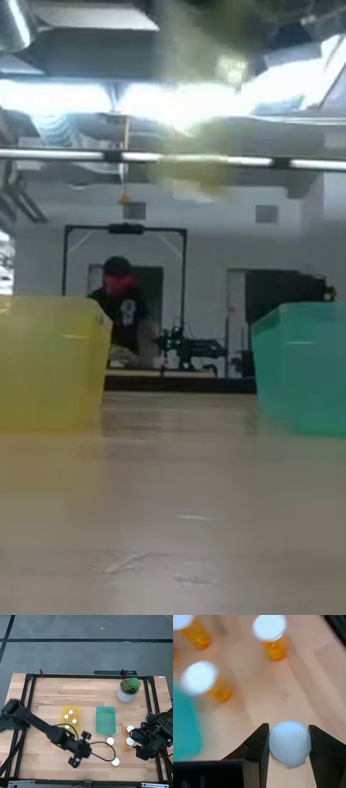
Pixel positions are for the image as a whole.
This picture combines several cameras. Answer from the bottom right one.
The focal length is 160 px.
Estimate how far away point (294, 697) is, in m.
0.256
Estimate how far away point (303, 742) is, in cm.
9.5
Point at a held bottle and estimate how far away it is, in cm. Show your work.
Position in the image: (289, 743)
Edge pixels: (290, 720), (290, 768)
Apparent size = 768 − 720 = 48 px
Physical size ≈ 2.8 cm
Depth = focal length × physical size ÷ apparent size = 160 × 2.8 ÷ 48 = 9.3 cm
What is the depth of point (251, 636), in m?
0.301
